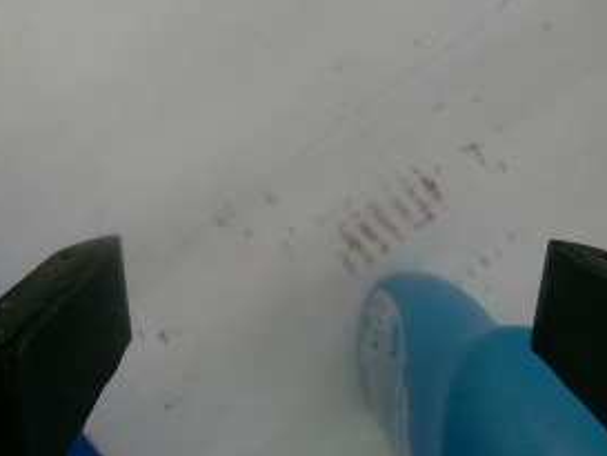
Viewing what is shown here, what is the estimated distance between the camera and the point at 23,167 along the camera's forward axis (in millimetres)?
276

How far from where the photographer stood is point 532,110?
0.949ft

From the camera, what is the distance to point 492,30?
28.6cm

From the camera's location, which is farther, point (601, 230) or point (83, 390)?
point (601, 230)

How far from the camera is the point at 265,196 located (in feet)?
0.929

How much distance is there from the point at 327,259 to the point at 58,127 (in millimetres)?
176

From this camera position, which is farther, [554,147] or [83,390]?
[554,147]

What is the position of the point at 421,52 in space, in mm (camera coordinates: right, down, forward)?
(69, -103, 285)

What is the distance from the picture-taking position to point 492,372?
137 mm

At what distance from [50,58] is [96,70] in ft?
0.093

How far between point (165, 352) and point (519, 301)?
0.699ft

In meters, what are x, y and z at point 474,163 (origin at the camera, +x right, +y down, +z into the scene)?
(0.100, -0.038, 0.288)

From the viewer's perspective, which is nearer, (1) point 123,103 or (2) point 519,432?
(2) point 519,432

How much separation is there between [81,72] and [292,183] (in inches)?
5.51

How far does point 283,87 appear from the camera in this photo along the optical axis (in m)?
0.281

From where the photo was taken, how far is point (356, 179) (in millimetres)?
285

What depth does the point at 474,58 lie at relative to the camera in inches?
11.27

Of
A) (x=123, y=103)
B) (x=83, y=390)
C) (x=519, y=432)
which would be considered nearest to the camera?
(x=83, y=390)

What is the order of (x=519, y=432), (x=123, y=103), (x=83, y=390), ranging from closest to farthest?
(x=83, y=390)
(x=519, y=432)
(x=123, y=103)

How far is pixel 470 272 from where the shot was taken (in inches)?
11.45

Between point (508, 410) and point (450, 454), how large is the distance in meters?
0.021

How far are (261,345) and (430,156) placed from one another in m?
0.150

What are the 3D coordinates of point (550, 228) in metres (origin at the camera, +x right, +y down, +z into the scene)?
(0.146, 0.000, 0.293)
